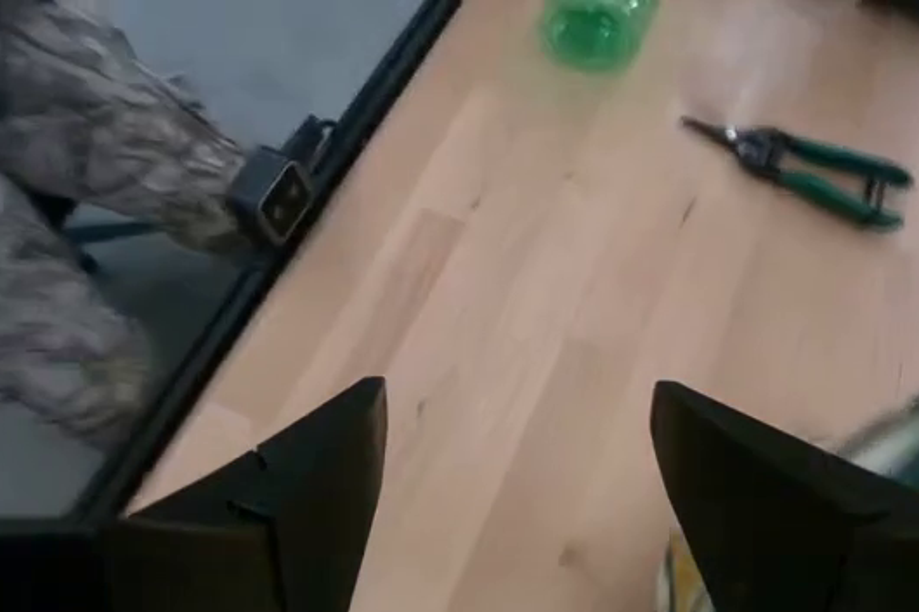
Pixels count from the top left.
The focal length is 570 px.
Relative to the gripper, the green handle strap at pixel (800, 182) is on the right.
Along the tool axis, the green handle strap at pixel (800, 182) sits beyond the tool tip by 31.1 cm.
